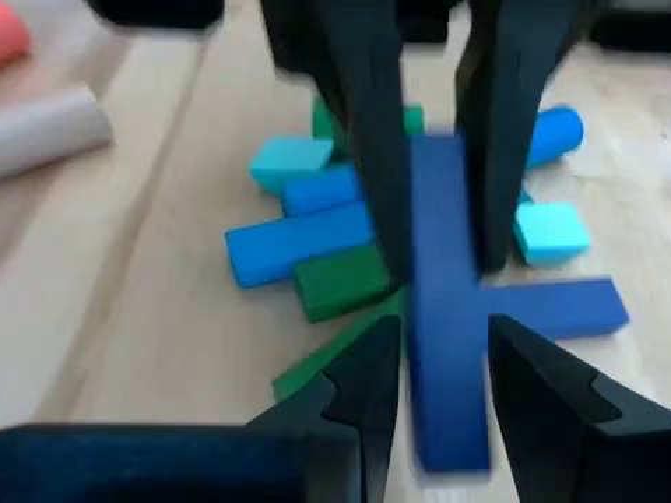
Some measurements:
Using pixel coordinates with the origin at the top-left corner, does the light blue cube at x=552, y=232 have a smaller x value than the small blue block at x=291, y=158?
No.
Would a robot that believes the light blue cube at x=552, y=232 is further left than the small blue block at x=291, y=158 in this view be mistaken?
Yes.
